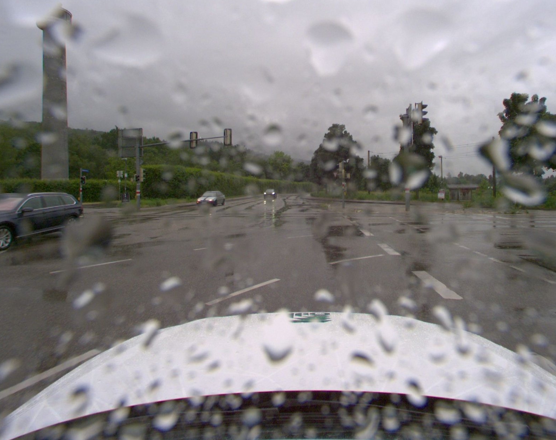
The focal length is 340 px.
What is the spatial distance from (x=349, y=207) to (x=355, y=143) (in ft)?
66.6

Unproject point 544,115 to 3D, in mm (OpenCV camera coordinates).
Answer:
(21879, -8410, 26081)

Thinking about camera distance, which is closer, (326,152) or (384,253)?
(384,253)

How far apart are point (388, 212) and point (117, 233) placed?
14.0m

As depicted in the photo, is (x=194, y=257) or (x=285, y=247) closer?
(x=194, y=257)

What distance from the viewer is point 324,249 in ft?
27.1

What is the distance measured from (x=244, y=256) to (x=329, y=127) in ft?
127

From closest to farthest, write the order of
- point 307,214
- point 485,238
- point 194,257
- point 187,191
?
1. point 194,257
2. point 485,238
3. point 307,214
4. point 187,191

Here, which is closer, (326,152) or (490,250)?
(490,250)

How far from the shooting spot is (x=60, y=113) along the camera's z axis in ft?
249

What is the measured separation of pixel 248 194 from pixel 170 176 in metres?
33.6

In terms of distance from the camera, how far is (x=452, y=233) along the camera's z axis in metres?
10.6

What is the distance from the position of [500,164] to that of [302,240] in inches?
1026

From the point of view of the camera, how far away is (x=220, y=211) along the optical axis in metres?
22.5

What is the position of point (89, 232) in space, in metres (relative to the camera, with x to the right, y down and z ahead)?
(-6.66, 0.40, 12.65)

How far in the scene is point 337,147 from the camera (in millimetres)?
41628

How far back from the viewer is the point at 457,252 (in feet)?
25.0

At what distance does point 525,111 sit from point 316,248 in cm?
2939

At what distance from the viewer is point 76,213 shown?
12.4 metres

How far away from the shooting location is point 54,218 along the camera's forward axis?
11238 millimetres

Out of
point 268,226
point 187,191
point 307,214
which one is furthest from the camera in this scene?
point 187,191

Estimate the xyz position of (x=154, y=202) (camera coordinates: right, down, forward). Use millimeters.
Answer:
(-11557, -1714, 32807)

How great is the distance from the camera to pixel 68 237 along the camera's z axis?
38.4 feet
